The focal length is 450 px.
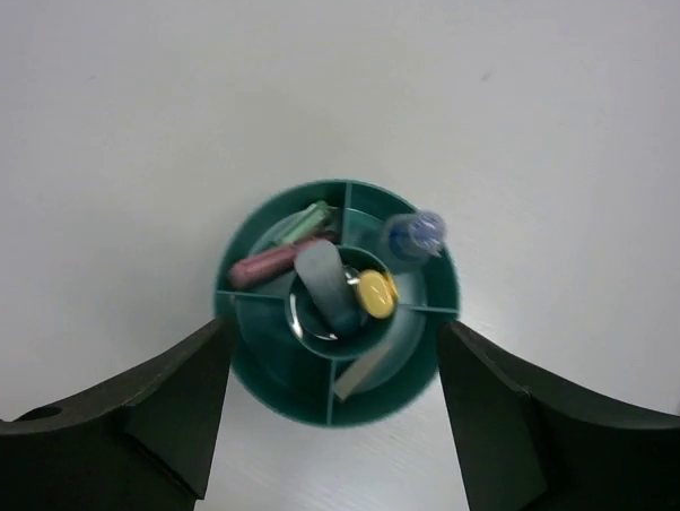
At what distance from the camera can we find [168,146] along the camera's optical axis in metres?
0.359

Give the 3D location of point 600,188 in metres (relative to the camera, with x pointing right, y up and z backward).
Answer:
(0.228, 0.059, -0.386)

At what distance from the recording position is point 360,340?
255 mm

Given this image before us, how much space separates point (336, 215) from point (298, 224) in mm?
27

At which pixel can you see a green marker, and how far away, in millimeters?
[308,223], 308 millimeters

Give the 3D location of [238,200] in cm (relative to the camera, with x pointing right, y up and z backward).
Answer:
(-8.1, 4.4, -35.9)

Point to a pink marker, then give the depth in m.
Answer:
(268, 262), 0.284 m

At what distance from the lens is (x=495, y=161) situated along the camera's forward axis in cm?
38.0

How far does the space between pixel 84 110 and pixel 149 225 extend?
0.108 metres

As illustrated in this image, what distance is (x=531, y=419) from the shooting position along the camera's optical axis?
0.078 m

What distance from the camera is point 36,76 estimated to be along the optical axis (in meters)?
0.356

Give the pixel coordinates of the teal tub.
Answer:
(273,372)

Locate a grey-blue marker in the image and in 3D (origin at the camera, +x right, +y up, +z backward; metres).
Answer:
[325, 284], at (-0.008, -0.016, -0.241)

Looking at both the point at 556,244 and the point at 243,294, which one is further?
the point at 556,244

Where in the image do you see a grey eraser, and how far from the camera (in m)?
[371,366], 0.296 m

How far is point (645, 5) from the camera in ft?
1.332

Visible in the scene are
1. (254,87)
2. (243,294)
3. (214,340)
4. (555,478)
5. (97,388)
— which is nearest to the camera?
(555,478)

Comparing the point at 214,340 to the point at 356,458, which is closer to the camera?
the point at 214,340

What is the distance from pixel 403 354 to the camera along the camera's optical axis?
32.0 cm

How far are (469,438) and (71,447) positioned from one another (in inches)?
3.65

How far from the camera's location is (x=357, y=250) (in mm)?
237

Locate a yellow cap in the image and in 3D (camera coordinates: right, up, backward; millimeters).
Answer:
(374, 293), at (17, -18, -216)

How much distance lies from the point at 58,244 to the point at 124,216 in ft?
0.180
